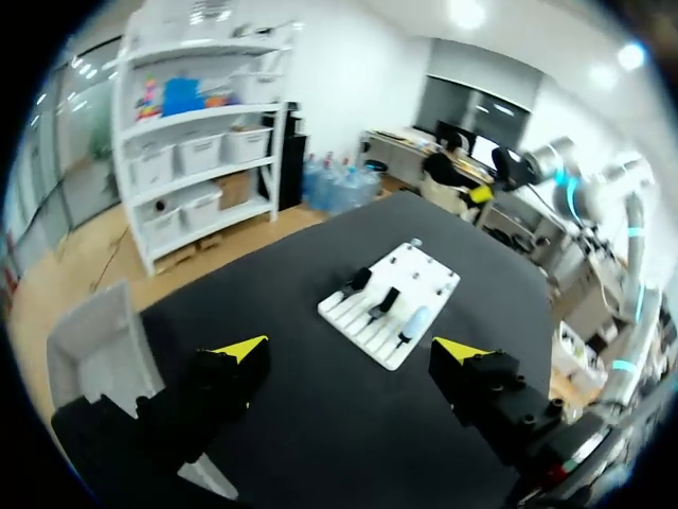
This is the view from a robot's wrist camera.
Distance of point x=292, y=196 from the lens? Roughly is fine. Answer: roughly 2.0 metres
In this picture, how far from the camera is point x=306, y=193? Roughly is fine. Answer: roughly 2.1 metres
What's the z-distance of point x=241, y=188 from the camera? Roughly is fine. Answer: roughly 1.6 metres
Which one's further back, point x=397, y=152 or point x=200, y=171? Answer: point x=397, y=152
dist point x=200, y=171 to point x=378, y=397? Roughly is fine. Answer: roughly 1.5 metres
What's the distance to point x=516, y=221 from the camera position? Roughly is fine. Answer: roughly 1.9 metres
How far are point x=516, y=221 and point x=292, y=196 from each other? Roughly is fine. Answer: roughly 2.3 metres
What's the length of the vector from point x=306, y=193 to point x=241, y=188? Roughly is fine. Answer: roughly 0.7 metres
